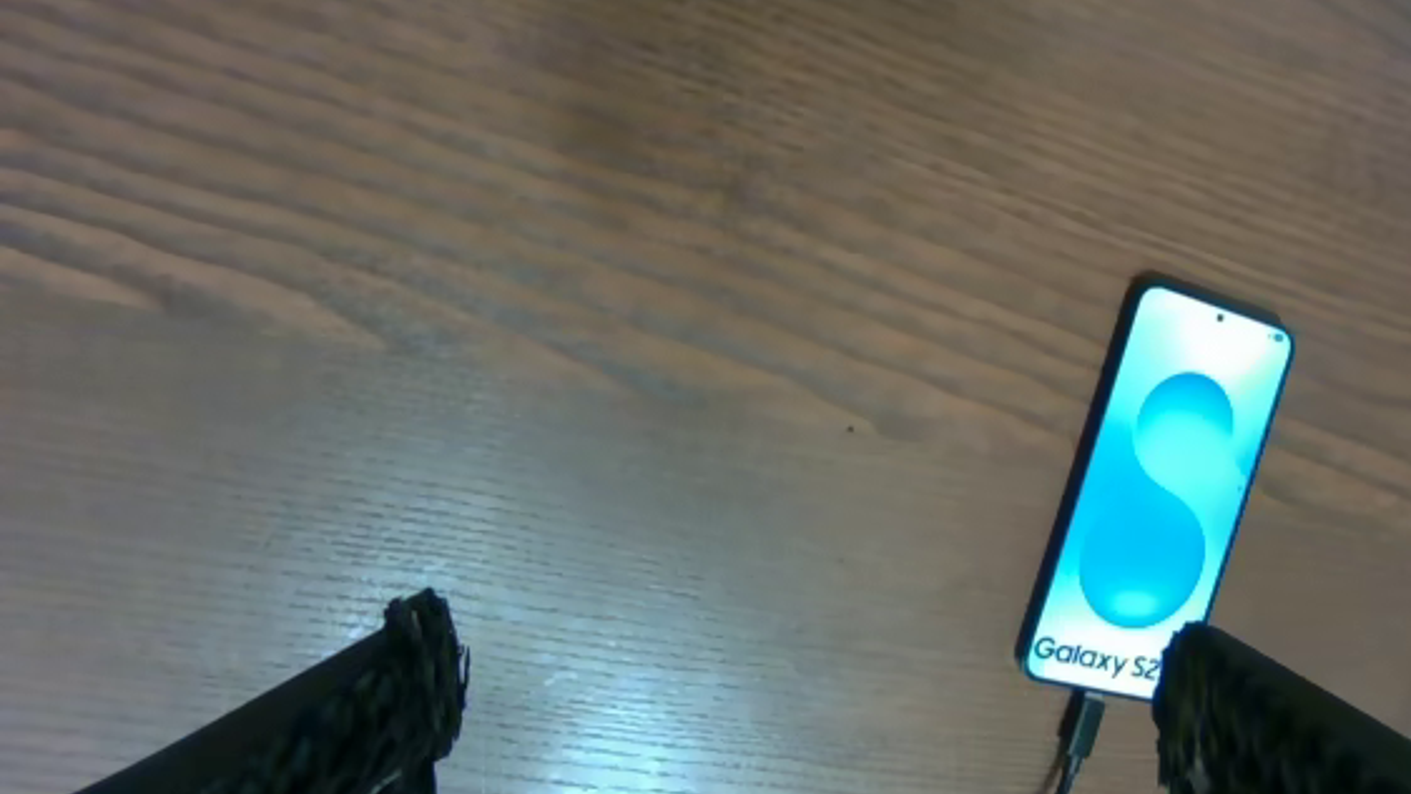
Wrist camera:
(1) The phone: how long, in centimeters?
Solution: 15.9 centimetres
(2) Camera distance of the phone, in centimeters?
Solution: 31.0 centimetres
